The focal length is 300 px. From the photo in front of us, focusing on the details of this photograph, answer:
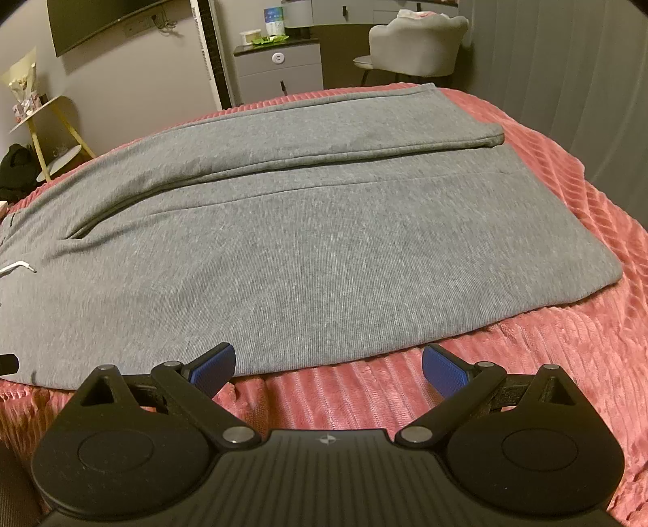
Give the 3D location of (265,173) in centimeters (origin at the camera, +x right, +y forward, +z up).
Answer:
(-6.8, 32.2, 11.2)

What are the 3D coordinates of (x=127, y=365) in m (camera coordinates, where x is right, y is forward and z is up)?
(-0.150, 0.189, -0.068)

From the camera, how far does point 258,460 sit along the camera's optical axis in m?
0.049

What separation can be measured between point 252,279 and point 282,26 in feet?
5.730

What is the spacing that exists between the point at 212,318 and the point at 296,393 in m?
0.085

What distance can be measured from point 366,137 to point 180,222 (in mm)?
238

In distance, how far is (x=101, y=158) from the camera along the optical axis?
1.393ft

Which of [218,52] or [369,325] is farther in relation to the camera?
[218,52]

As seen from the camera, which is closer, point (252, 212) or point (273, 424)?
point (273, 424)

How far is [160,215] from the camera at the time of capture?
0.289m

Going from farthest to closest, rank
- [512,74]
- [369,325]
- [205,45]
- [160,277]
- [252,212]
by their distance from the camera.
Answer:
[205,45] → [512,74] → [252,212] → [160,277] → [369,325]

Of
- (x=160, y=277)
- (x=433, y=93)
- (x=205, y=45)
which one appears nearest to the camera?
(x=160, y=277)

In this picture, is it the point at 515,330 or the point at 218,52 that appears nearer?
the point at 515,330

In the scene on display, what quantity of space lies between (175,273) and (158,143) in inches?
13.54

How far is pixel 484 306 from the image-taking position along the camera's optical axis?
0.198 meters

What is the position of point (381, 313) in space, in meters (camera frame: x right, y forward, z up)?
(0.038, 0.207, -0.027)

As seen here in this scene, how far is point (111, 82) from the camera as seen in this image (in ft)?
4.195

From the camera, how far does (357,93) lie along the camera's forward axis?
47.2cm

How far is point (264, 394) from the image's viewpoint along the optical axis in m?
0.178

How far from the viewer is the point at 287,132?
39.6cm

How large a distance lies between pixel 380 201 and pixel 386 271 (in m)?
0.083

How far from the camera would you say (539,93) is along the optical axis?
828mm

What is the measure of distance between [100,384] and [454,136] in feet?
1.356
